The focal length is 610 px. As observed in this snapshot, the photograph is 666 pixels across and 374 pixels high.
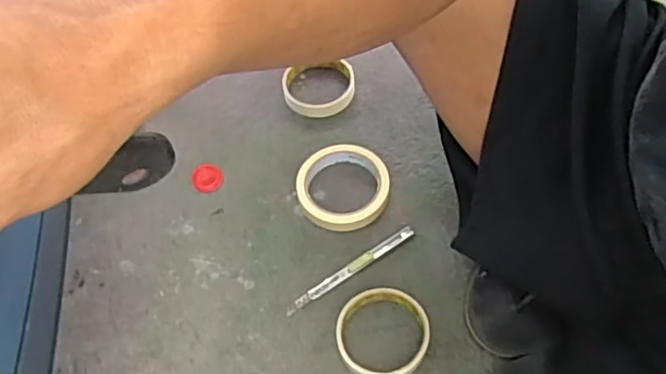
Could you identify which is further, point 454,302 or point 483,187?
point 454,302

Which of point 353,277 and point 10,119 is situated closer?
point 10,119

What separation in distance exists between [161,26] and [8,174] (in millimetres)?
69

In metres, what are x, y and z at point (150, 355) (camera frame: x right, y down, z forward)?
(-0.177, 0.164, 0.580)

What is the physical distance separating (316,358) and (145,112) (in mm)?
414

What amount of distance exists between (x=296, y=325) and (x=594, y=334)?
0.263 metres

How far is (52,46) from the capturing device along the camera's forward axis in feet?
0.592

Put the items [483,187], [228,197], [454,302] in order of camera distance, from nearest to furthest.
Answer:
1. [483,187]
2. [454,302]
3. [228,197]

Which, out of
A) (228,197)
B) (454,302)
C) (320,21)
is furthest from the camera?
(228,197)

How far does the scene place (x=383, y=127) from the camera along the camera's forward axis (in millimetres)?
714

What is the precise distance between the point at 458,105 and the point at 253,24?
318 mm

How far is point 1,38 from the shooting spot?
16.9 cm

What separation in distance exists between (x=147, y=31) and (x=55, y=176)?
0.183 ft

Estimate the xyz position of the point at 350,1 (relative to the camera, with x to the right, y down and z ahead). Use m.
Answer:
(0.007, -0.077, 0.259)

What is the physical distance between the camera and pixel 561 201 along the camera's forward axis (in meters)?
0.479

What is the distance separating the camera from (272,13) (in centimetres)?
23.4

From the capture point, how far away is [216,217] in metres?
0.661

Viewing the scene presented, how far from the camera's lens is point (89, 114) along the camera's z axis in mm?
186

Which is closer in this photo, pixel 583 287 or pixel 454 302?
pixel 583 287

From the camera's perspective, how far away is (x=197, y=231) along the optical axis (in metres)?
0.659

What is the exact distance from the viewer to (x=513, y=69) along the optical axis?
49.8 centimetres

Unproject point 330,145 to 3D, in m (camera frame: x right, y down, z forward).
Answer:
(-0.003, -0.046, 0.685)

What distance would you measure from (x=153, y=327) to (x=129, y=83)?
44.6 cm
